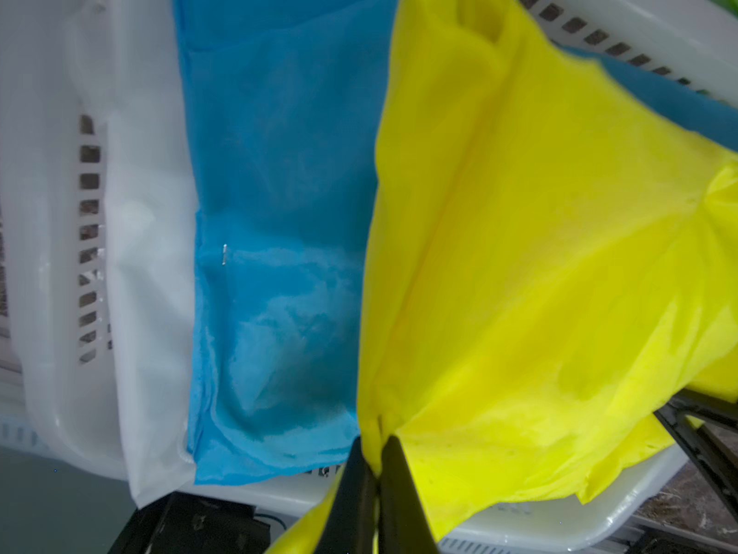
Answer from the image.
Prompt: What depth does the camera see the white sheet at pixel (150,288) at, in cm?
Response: The camera is 14 cm from the white sheet at pixel (150,288).

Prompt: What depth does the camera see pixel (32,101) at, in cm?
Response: The camera is 11 cm from pixel (32,101).

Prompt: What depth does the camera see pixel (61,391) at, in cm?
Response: The camera is 16 cm from pixel (61,391).

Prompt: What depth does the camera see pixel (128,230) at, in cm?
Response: The camera is 13 cm from pixel (128,230).

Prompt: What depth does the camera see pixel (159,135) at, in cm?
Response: The camera is 12 cm from pixel (159,135).

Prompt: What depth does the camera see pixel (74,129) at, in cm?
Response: The camera is 12 cm from pixel (74,129).

